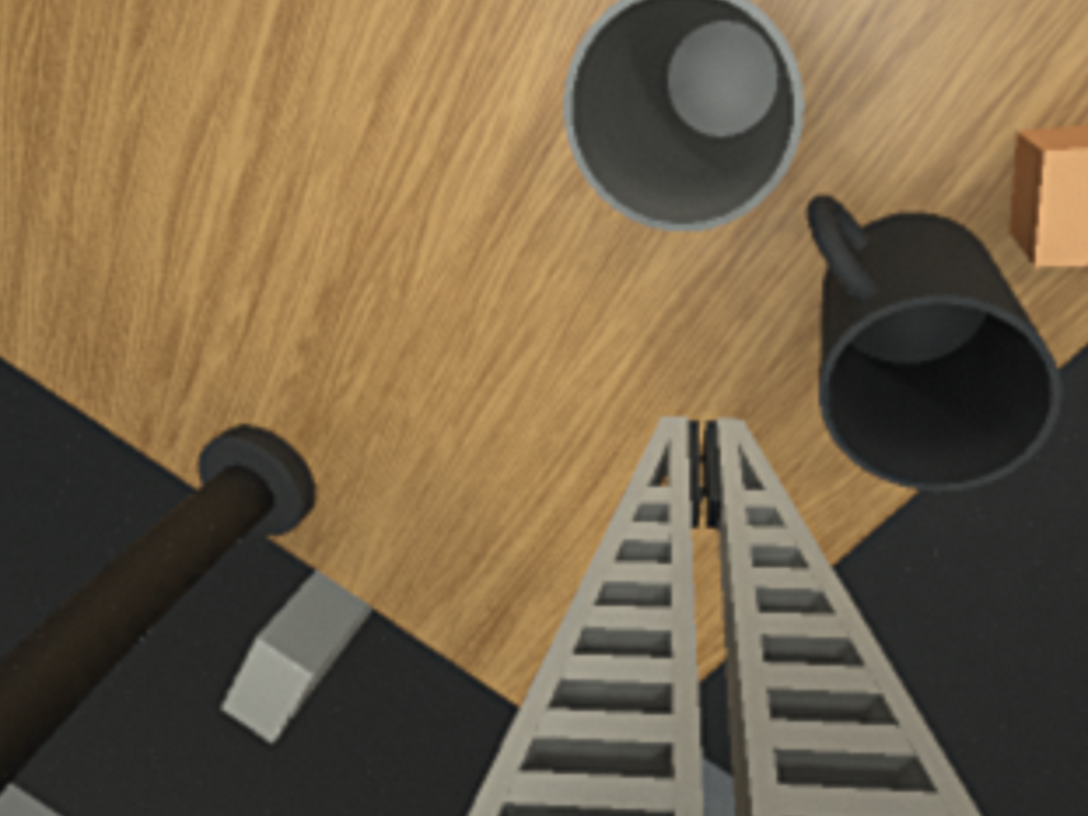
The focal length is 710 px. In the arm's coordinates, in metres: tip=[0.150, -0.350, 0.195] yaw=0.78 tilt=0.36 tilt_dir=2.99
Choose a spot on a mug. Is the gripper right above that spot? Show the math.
Mug: at (925, 362)
Spot straight below the gripper: (784, 149)
Gap right in the picture ≈ 0.083 m
Gap up in the picture ≈ -0.101 m
Picture right, in the arm's axes = (cos(yaw), sin(yaw)) = (cos(0.78), sin(0.78)) = (0.711, 0.703)
Picture up, in the arm's axes = (-sin(yaw), cos(yaw)) = (-0.703, 0.711)
Move = gap right * picture right + gap up * picture up = 0.083 * (0.711, 0.703) + (-0.101) * (-0.703, 0.711) = (0.130, -0.013) m
Goal = tip + move = (0.150, -0.350) + (0.130, -0.013) = (0.280, -0.363) m
Distance to move = sqrt(0.130^2 + (-0.013)^2) = 0.131 m
Lined up (within 0.02 m)? 0.131 >= 0.02, so no
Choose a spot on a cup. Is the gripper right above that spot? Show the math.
Cup: at (683, 106)
Spot straight below the gripper: (784, 149)
Gap right in the picture ≈ -0.050 m
Gap up in the picture ≈ 0.019 m
Picture right, in the arm's axes = (cos(yaw), sin(yaw)) = (cos(0.78), sin(0.78)) = (0.711, 0.703)
Picture up, in the arm's axes = (-sin(yaw), cos(yaw)) = (-0.703, 0.711)
Move = gap right * picture right + gap up * picture up = -0.050 * (0.711, 0.703) + 0.019 * (-0.703, 0.711) = (-0.049, -0.022) m
Goal = tip + move = (0.150, -0.350) + (-0.049, -0.022) = (0.101, -0.372) m
Distance to move = sqrt((-0.049)^2 + (-0.022)^2) = 0.054 m
Lined up (within 0.02 m)? 0.054 >= 0.02, so no
